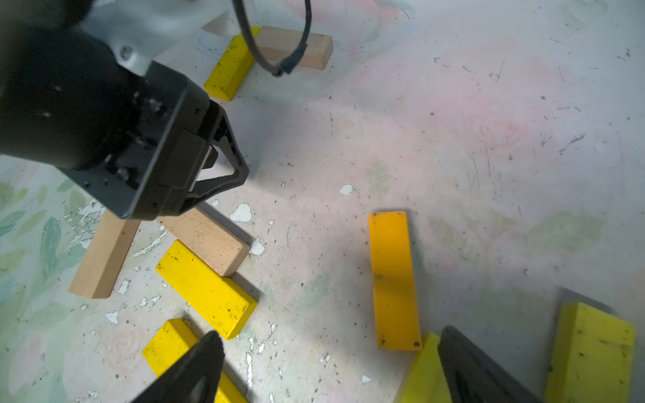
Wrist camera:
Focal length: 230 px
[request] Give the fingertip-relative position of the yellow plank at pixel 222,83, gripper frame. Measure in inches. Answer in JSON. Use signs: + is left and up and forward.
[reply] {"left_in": 5, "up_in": 4, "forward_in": 9}
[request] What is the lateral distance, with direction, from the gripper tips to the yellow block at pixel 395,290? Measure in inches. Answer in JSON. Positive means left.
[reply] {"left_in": -2}
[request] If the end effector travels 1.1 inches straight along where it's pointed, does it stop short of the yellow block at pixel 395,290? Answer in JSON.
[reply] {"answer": true}
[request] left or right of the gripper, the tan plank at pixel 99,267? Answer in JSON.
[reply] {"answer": "left"}
